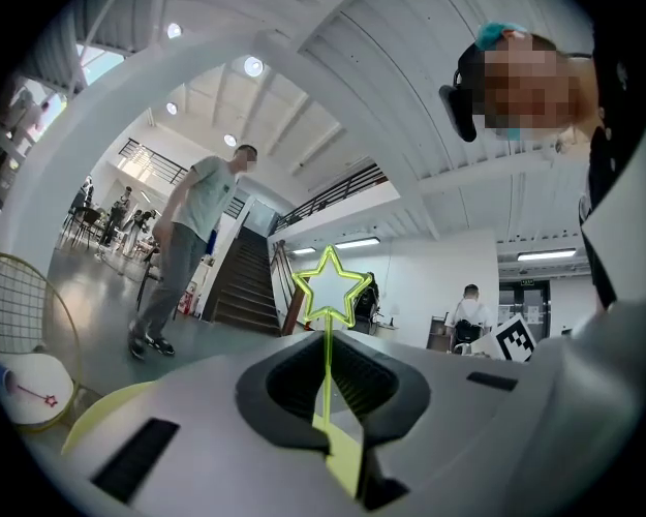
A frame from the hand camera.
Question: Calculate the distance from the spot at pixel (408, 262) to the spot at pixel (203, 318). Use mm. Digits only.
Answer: 3449

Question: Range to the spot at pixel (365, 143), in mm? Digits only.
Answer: 1297

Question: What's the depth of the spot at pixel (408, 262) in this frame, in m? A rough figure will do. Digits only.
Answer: 2.66

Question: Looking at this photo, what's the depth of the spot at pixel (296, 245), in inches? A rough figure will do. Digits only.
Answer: 207

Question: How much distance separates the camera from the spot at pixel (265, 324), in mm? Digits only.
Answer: 2615

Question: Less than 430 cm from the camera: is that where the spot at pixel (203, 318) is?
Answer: Yes

